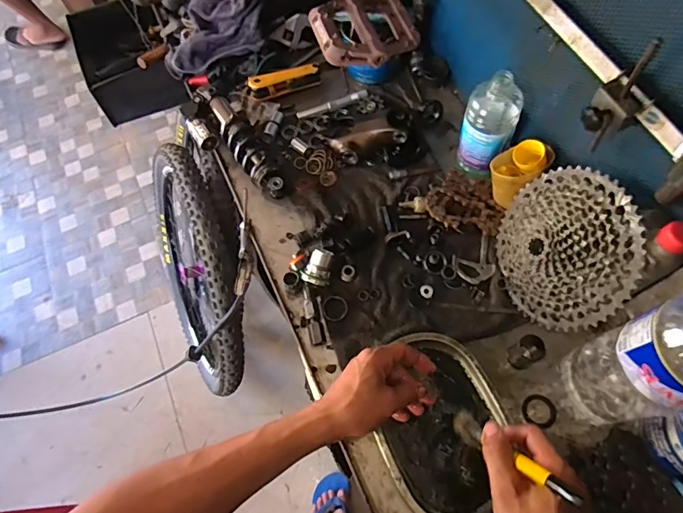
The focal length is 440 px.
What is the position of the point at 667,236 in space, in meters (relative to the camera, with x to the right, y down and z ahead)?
(0.339, -0.021, 0.456)

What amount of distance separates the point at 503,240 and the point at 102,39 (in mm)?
1133

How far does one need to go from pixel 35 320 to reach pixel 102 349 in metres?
0.283

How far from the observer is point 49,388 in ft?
4.754

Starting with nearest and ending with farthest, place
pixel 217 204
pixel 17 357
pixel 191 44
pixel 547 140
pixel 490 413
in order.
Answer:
pixel 490 413 → pixel 547 140 → pixel 191 44 → pixel 217 204 → pixel 17 357

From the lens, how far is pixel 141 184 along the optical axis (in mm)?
1776

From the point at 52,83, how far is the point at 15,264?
90.2 cm

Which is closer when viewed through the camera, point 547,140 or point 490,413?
point 490,413

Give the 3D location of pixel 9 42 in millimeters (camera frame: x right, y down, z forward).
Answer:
(-1625, -1047, 2170)

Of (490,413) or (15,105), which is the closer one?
(490,413)

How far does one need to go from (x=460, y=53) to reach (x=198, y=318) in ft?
3.701

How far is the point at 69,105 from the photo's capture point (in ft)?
6.354

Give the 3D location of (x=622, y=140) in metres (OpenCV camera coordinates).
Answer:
(0.328, -0.135, 0.511)

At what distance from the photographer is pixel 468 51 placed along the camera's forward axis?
2.281 feet

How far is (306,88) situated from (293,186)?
0.215m

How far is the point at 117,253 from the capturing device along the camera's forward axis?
1651 millimetres

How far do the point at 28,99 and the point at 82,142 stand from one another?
0.414 meters

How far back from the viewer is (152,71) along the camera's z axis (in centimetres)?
105.4

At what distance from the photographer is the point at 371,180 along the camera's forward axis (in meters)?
0.710

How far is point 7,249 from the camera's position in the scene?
5.504 ft

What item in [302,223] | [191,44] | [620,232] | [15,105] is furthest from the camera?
[15,105]

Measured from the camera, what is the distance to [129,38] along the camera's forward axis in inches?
47.66

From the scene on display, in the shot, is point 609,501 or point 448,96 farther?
point 448,96
